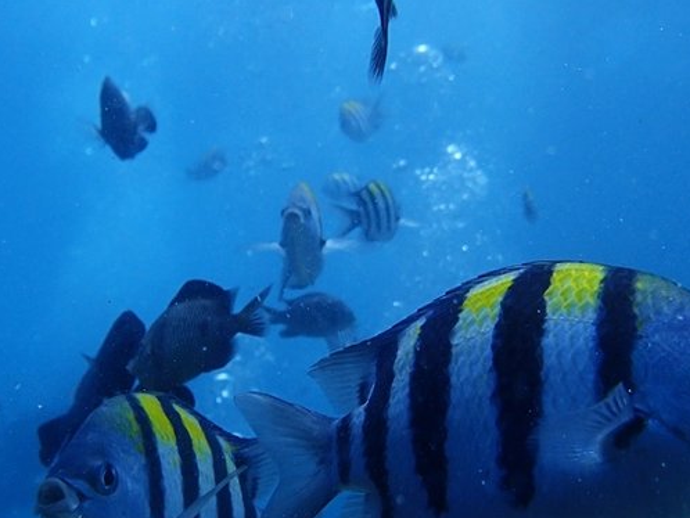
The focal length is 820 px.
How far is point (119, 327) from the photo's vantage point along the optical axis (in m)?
3.21

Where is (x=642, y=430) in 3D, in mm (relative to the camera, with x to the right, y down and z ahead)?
(474, 274, 1304)

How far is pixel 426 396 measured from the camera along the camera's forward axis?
4.62 feet

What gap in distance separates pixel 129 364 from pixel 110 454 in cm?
129

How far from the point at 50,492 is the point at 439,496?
0.88m

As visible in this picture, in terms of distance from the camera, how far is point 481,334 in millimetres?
1422

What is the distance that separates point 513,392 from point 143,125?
5.54m

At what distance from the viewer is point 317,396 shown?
38.8 m

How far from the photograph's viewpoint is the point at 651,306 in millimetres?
1385

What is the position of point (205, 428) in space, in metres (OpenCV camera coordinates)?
(-0.35, 0.43, 2.07)

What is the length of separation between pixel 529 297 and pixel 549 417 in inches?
8.3

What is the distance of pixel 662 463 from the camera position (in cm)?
130

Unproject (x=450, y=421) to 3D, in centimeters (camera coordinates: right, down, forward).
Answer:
(18, 28, 138)

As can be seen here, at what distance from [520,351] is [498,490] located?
23cm

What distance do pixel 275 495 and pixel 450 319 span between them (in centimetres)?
45

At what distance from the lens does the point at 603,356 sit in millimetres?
1346

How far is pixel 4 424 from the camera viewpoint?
2079 cm

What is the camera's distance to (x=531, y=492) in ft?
4.39
